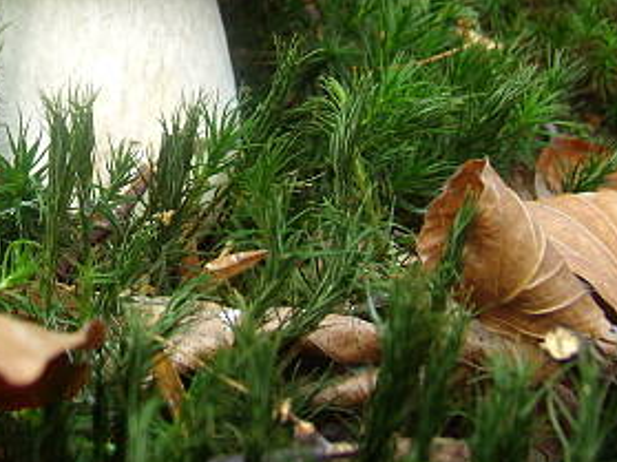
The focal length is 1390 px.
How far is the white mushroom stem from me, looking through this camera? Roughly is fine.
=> Approx. 0.30 m.
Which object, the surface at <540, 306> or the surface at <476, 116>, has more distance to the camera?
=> The surface at <476, 116>.
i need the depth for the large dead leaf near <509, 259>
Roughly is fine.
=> Approx. 0.25 m.
